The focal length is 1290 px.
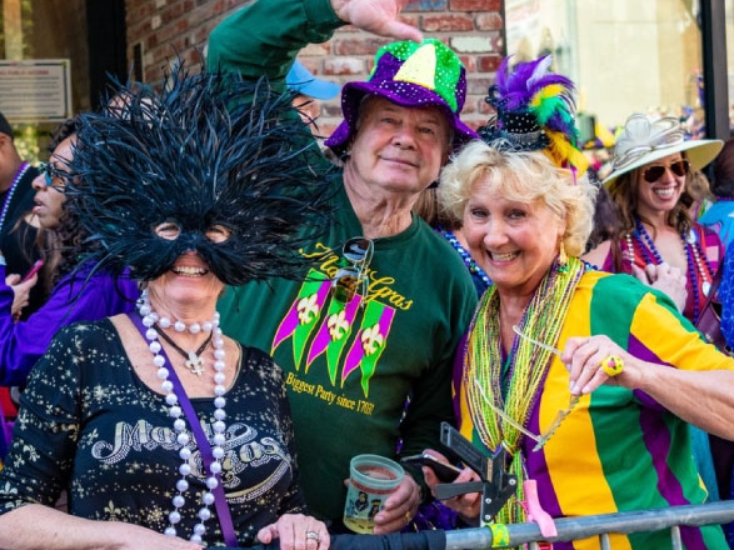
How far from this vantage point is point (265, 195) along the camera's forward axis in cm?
302

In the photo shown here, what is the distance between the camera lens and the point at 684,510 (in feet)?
9.53

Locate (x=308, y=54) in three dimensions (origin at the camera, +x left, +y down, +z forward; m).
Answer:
(0.28, -1.05, 6.16)

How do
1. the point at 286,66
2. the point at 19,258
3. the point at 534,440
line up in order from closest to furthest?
the point at 534,440
the point at 286,66
the point at 19,258

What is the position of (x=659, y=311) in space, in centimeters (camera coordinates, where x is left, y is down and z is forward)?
(-70, 9, 309)

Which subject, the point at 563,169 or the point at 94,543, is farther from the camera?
the point at 563,169

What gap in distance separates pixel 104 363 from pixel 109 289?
3.32 ft

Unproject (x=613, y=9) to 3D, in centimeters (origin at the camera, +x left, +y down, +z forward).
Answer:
(-148, -159, 777)

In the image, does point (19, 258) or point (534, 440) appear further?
point (19, 258)

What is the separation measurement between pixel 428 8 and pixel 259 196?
3.63 m

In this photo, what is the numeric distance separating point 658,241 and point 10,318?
2.73 m

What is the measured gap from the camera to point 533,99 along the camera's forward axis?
346 centimetres

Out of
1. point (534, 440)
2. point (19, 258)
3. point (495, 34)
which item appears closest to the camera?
point (534, 440)

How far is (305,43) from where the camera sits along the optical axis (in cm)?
361

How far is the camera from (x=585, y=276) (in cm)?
326

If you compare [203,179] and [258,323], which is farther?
[258,323]

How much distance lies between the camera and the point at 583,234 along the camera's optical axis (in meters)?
3.34

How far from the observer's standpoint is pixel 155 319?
2842mm

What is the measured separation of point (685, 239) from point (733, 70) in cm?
280

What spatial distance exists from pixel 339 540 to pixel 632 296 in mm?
957

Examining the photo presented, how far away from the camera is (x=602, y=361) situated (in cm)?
277

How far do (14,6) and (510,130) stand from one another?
553 centimetres

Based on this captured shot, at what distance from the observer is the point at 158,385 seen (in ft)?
8.96
